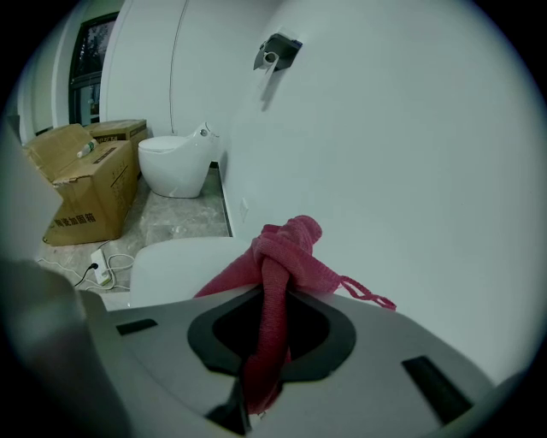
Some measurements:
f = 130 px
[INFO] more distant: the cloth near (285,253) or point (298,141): Point (298,141)
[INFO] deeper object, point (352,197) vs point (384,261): Point (352,197)
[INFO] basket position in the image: Not in view
